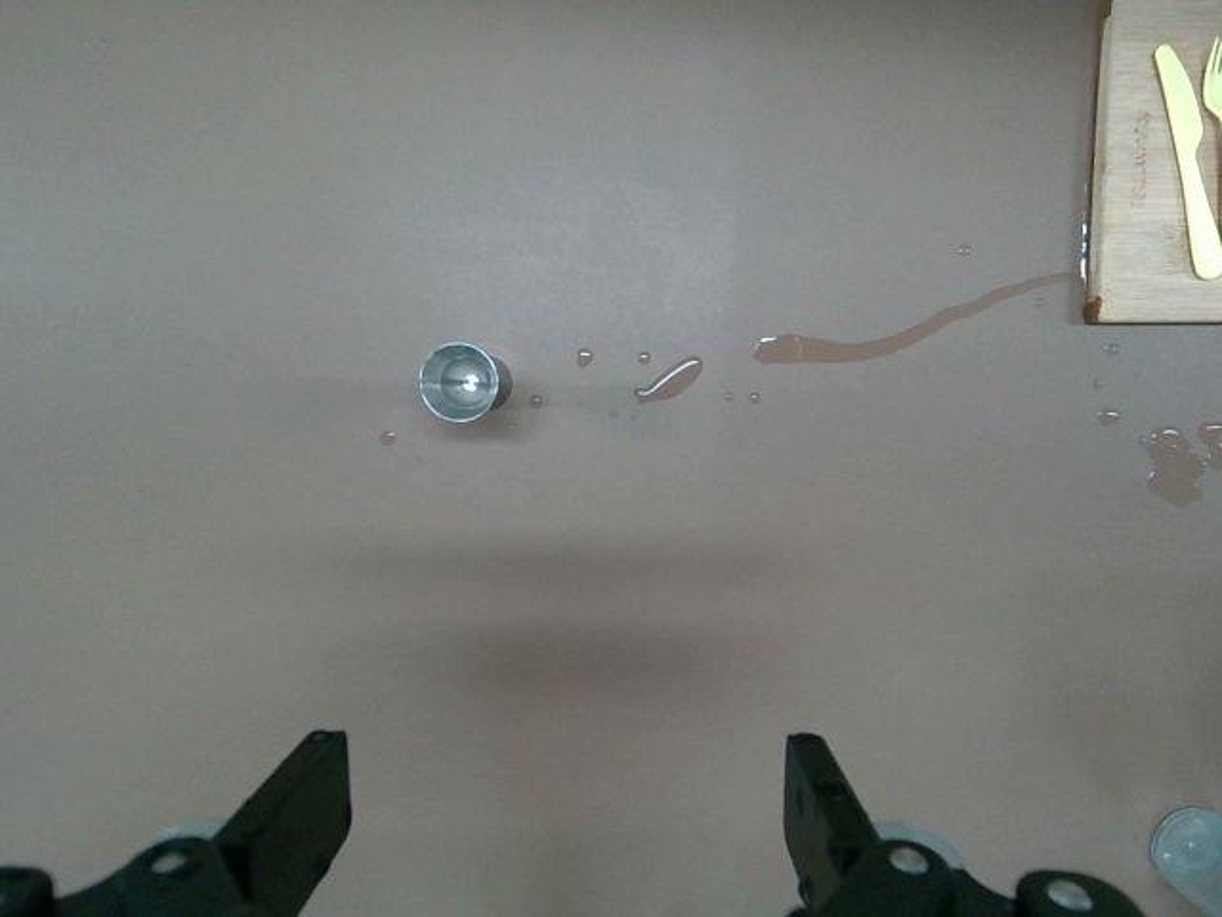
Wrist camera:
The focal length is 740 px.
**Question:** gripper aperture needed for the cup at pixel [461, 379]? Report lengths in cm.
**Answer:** 5.3 centimeters

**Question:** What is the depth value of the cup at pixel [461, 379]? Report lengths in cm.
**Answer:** 46.8 centimeters

